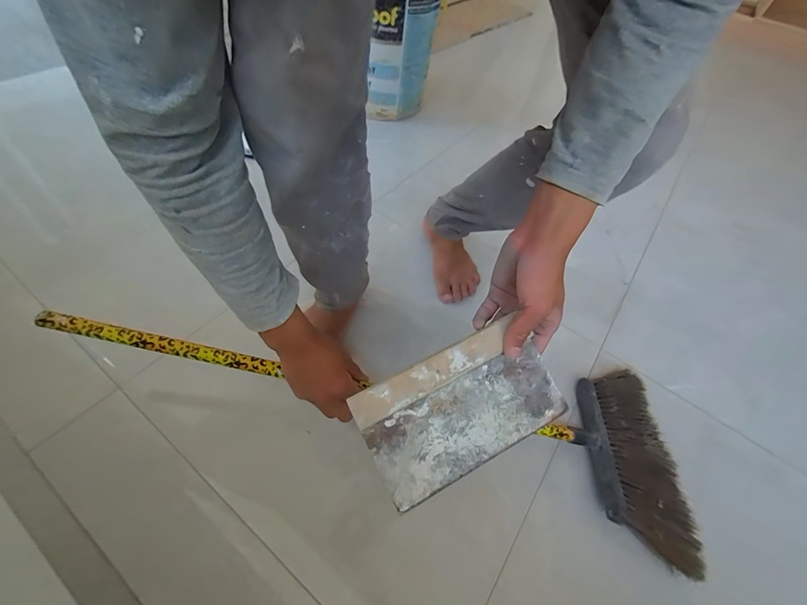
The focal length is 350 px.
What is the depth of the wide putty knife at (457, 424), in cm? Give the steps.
Edge pixels: (373, 457), (545, 366)
Physical size across the view ≈ 19.0 cm
Apparent size = √((545 − 373)² + (457 − 366)²) = 195 px
Depth = focal length × physical size ÷ apparent size = 350 × 19.0 ÷ 195 = 34.1 cm
